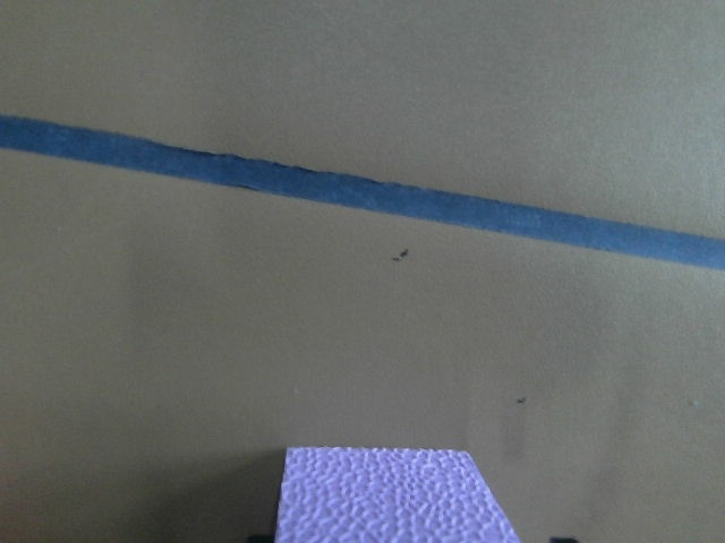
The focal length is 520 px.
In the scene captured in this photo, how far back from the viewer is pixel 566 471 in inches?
7.20

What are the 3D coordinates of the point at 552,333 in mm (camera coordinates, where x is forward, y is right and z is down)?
(177, 63, 21)

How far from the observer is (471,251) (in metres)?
0.172

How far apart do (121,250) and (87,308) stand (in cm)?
2.1

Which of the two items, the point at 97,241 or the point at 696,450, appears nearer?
the point at 97,241

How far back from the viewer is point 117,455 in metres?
0.170

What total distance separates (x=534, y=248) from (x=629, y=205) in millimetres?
35

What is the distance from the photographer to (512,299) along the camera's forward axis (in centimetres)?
17.4

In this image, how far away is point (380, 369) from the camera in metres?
0.174

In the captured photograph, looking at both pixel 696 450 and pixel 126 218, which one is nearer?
pixel 126 218

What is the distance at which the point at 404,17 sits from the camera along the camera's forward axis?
0.162 m

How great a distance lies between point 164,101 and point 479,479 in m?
0.150

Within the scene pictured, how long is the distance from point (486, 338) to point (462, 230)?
0.037 meters

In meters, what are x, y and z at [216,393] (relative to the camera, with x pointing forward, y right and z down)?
(0.170, -0.048, 0.040)

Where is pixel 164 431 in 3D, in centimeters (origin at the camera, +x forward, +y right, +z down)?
(17.0, -6.5, 5.3)

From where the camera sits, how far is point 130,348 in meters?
0.167

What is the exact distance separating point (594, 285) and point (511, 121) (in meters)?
0.061

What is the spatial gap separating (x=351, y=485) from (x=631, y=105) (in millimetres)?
148

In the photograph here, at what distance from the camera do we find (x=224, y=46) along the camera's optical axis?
6.26 inches

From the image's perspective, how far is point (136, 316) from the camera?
0.166 metres
